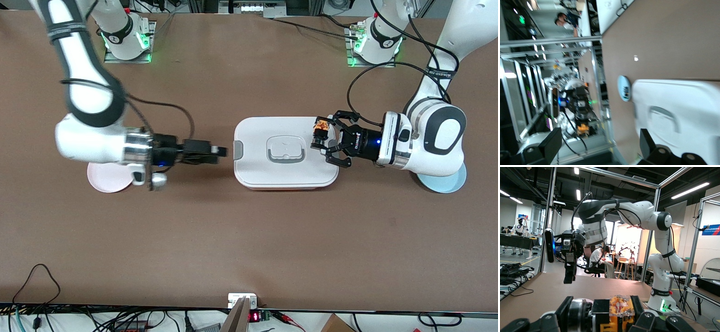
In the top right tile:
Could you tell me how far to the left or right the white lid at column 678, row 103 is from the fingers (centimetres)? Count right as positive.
15.6
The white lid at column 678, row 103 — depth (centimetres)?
28.0
